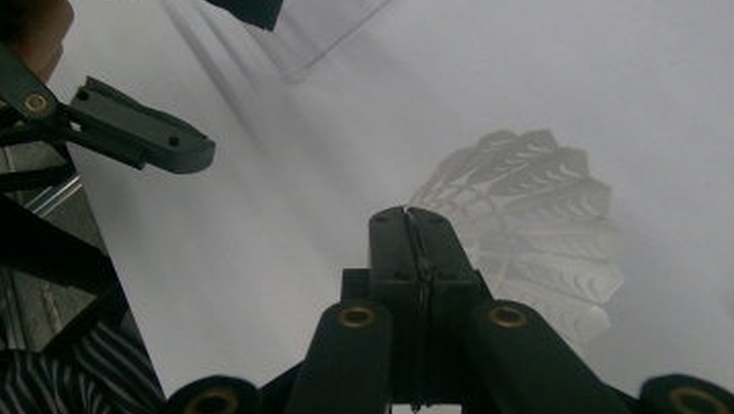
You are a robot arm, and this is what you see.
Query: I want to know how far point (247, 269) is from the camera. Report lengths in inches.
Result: About 9.7 inches.
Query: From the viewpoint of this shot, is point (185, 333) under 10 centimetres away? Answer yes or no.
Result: No.
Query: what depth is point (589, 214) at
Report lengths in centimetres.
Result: About 13.0 centimetres.
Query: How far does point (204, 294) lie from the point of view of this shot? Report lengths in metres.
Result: About 0.251 metres.
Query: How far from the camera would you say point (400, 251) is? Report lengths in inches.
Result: About 3.6 inches.
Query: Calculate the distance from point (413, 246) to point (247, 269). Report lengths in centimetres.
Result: About 17.4 centimetres.
